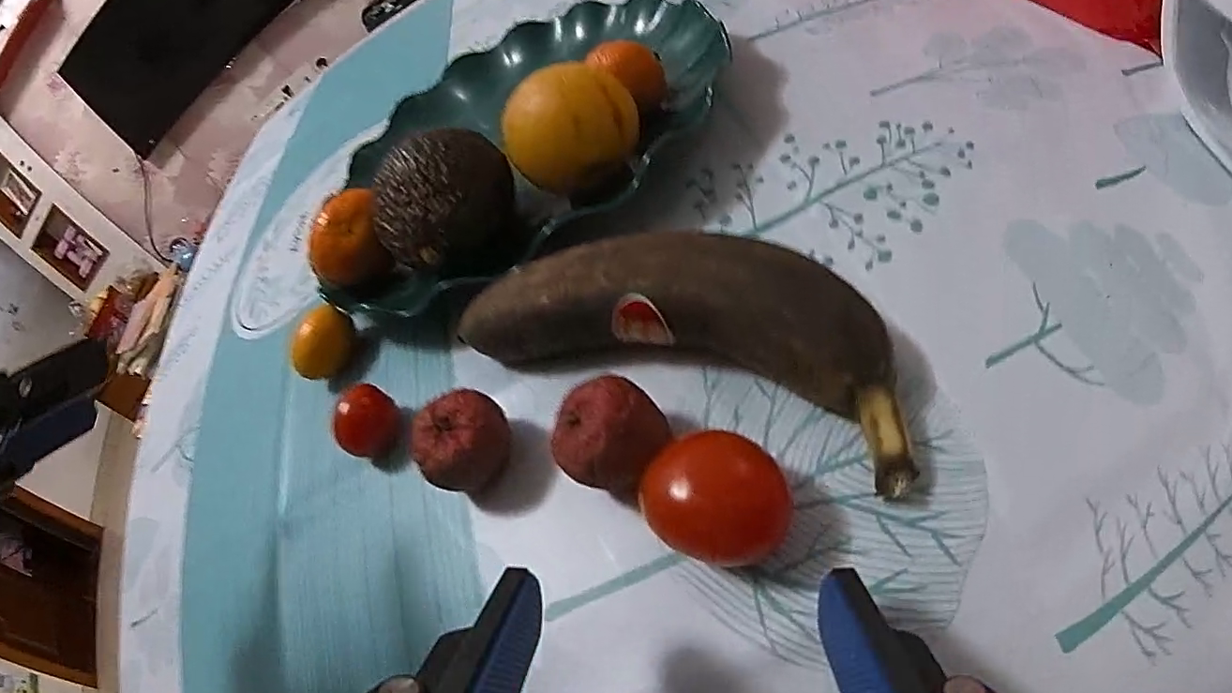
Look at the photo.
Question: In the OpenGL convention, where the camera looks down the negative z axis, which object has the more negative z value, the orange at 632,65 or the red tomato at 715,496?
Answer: the orange

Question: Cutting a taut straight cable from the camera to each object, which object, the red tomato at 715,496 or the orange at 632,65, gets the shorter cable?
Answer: the red tomato

